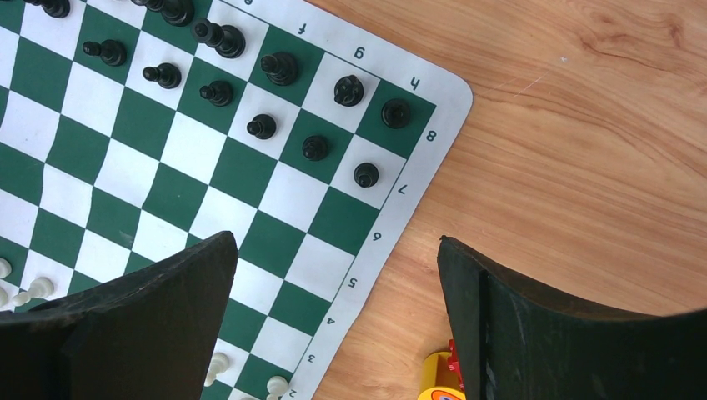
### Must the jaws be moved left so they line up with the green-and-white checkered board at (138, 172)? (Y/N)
Y.

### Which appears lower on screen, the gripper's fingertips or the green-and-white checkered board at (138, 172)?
The gripper's fingertips.

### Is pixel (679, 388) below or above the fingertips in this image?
Below.

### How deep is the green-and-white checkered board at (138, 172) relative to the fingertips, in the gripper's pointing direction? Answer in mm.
88mm.

